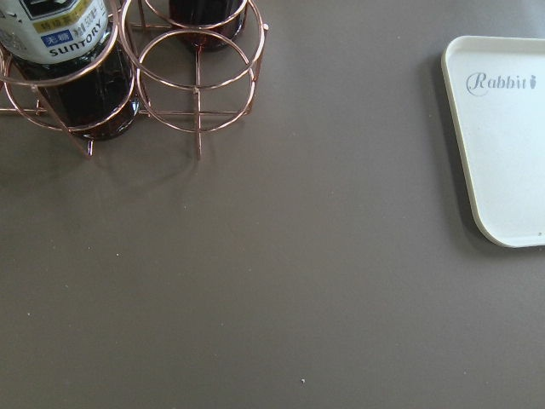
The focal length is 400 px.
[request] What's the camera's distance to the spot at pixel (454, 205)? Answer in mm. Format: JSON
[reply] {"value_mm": 377}
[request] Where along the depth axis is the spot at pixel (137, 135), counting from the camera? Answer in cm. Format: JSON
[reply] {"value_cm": 34.1}
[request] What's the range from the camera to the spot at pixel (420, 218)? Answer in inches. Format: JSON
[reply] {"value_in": 14.5}
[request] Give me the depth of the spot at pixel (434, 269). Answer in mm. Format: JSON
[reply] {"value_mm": 357}
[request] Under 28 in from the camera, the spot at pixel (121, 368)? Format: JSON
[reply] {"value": true}
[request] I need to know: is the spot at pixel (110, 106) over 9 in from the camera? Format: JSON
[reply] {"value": true}
